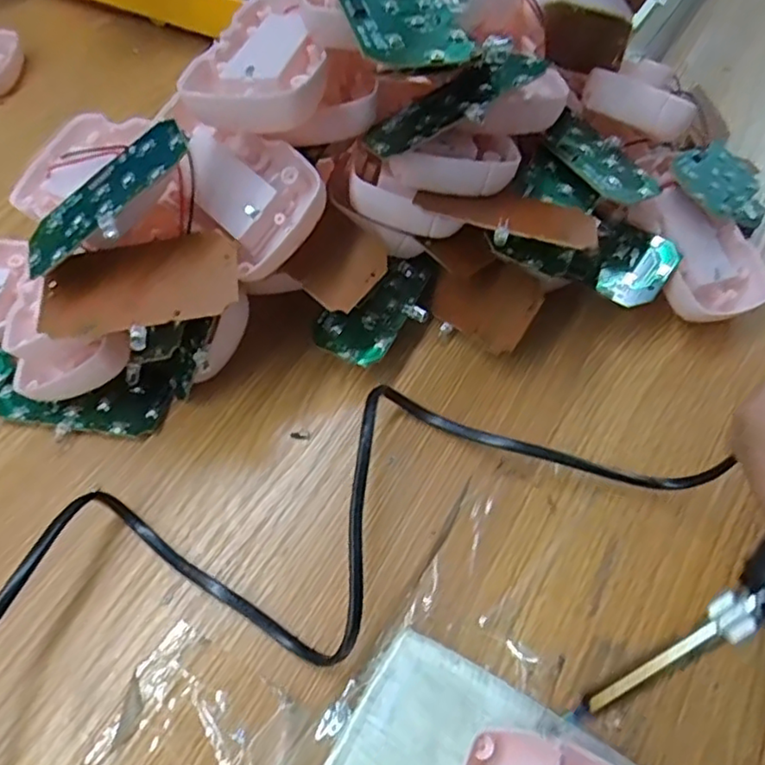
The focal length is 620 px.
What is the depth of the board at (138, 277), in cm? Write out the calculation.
Endpoints: (40, 304), (237, 268)
True size ≈ 7.5 cm
Size in pixels = √((237 − 40)² + (304 − 268)²) = 200 px
Distance = focal length × true size ÷ size in pixels = 620 × 7.5 ÷ 200 = 23.2 cm
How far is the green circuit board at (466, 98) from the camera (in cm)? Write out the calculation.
Endpoints: (376, 156), (524, 53)
True size ≈ 7.1 cm
Size in pixels = √((524 − 376)² + (156 − 53)²) = 180 px
Distance = focal length × true size ÷ size in pixels = 620 × 7.1 ÷ 180 = 24.5 cm
